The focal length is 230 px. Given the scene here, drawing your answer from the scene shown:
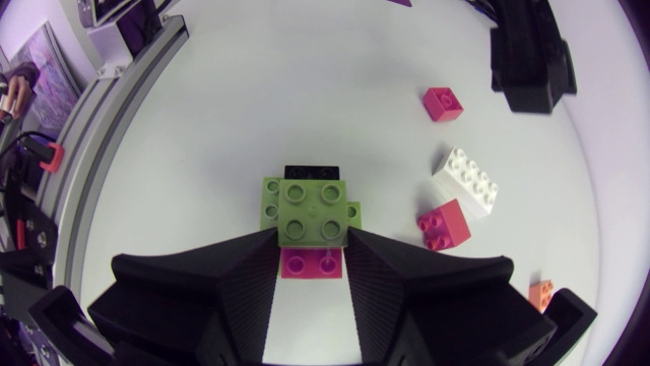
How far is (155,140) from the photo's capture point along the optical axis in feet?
0.57

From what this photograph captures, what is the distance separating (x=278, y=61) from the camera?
226 millimetres

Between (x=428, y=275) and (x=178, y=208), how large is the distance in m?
0.17

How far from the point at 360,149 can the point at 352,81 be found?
81 mm

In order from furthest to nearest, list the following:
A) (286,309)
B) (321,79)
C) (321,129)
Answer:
(321,79) > (321,129) > (286,309)

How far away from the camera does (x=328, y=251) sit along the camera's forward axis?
0.11 meters

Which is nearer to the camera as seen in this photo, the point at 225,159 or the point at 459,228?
the point at 459,228

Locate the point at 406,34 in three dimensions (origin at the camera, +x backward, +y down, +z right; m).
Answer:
(-0.286, -0.207, 0.137)

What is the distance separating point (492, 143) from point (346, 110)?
183 millimetres

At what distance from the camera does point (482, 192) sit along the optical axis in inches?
6.33

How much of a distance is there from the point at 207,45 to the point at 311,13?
15.4 cm

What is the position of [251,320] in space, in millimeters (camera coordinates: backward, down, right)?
(-60, 47, -21)

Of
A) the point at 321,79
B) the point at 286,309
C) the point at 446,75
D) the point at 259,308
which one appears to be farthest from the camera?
the point at 446,75

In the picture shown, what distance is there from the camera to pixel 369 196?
17.3 centimetres

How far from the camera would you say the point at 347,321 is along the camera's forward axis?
0.13 metres

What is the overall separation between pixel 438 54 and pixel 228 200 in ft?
1.09

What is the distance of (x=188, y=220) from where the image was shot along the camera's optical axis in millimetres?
151

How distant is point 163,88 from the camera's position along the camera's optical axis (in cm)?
20.0

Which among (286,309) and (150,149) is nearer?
(286,309)

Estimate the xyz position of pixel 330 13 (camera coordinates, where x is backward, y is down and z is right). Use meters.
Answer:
(-0.286, -0.234, 0.021)

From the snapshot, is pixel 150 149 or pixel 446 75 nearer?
pixel 150 149

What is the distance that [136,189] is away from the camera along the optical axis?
0.505ft

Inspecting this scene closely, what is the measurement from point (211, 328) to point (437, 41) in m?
0.41
